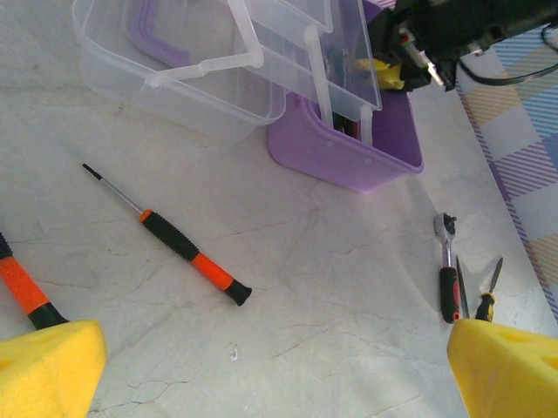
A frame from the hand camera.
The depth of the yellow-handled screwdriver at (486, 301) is 17.1 inches.
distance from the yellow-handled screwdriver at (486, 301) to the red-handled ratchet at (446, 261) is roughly 3.1 inches
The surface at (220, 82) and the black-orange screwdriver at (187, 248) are 7.0 inches apart.
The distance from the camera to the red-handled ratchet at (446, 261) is 16.7 inches.
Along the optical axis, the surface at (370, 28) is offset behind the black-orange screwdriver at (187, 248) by 4.7 inches.
